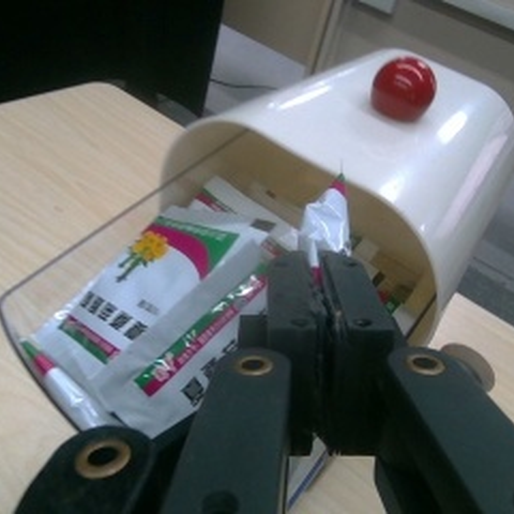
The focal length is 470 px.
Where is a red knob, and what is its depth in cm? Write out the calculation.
Position in the image: (403, 86)
Edge pixels: (403, 56), (403, 121)
Size in the image = 121 - 56 = 65 px
Real size: about 2.6 cm
Distance from the camera = focal length * real size / size in the image = 470 * 2.6 / 65 = 18.8 cm
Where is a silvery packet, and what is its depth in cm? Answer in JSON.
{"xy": [326, 219], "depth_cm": 13.6}
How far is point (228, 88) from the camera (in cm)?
205.1
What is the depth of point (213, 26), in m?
1.586
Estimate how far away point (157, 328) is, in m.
0.140
